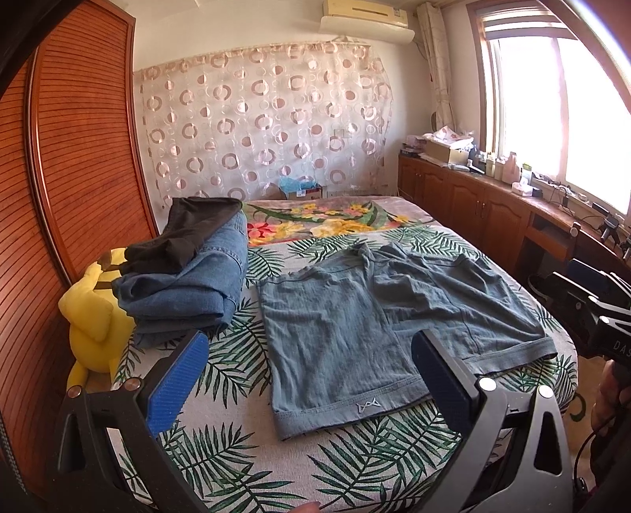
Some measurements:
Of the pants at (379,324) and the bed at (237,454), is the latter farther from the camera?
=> nope
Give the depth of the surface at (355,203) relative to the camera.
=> The distance between the lens and the surface at (355,203) is 1.436 m.
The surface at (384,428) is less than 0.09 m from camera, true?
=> nope
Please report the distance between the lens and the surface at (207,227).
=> The distance from the camera to the surface at (207,227) is 0.302 m.
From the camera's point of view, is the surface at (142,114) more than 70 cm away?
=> yep
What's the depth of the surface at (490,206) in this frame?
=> The range from the camera to the surface at (490,206) is 1.177 m.
